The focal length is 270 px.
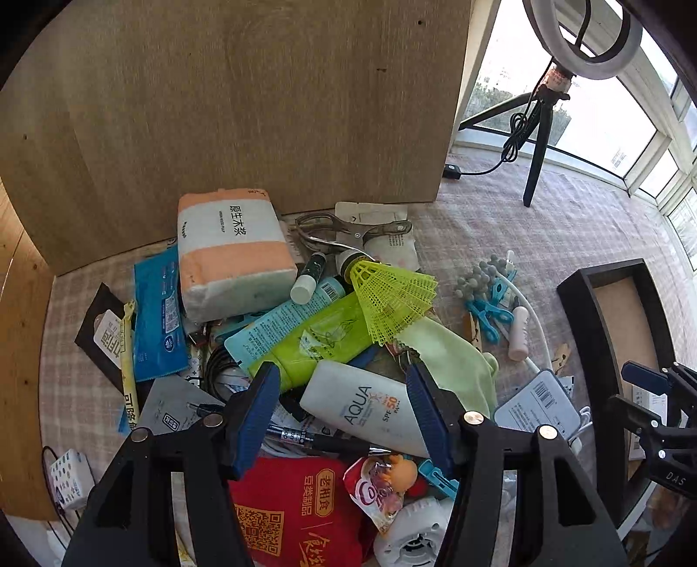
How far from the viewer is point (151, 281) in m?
0.203

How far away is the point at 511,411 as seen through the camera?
6.55 inches

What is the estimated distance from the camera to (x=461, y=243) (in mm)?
269

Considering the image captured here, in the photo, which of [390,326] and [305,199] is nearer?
[390,326]

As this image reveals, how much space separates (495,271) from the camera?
0.198 metres

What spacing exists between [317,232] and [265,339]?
0.346 ft

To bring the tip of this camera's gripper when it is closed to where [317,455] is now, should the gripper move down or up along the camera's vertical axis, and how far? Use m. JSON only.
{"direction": "down", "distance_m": 0.071}

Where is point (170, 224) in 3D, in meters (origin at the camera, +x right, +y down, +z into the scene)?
(-0.184, -0.076, 0.234)

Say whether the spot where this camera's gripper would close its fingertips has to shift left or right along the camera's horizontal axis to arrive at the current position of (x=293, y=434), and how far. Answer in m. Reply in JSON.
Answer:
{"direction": "left", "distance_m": 0.033}

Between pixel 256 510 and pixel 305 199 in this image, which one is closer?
pixel 256 510

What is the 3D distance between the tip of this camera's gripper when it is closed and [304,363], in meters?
0.042

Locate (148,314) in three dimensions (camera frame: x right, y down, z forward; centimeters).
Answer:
(-17.2, 1.6, 18.9)

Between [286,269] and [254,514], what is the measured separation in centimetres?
15.7

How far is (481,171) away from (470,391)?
0.328 m

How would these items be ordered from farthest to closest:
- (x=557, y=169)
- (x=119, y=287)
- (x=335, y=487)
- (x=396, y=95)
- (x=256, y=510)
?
(x=557, y=169)
(x=119, y=287)
(x=396, y=95)
(x=335, y=487)
(x=256, y=510)

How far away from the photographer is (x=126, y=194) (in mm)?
186

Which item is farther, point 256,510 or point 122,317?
point 122,317

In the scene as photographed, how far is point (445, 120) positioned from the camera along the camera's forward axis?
20.8cm

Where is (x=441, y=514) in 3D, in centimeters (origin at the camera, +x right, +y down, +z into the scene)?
(6.5, 14.6, 12.5)

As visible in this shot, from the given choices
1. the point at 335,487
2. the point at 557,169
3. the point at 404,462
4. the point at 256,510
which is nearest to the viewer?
the point at 256,510

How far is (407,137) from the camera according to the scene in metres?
0.219

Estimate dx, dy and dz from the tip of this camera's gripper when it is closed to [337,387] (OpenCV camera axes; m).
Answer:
(-0.004, 0.021, 0.025)

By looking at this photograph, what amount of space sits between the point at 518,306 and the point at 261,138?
287 mm

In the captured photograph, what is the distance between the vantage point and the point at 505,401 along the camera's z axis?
0.565 ft

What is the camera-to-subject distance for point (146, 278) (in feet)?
0.671

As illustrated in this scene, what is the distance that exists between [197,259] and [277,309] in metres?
0.068

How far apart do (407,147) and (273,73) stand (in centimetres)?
14.4
